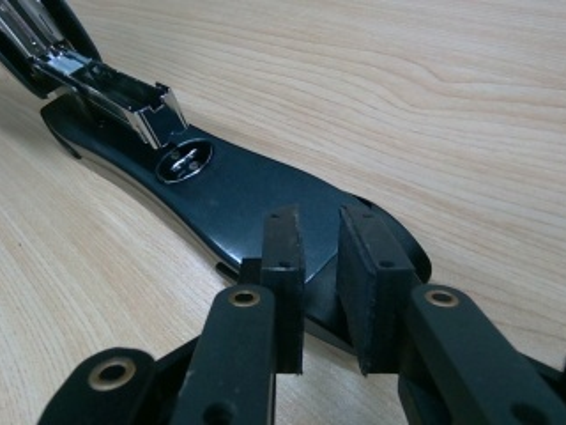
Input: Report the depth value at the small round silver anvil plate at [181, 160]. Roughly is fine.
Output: Approximately 17 cm.
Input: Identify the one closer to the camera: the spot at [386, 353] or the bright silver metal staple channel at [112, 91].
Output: The spot at [386, 353].
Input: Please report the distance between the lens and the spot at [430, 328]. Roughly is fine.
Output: Approximately 6 cm.
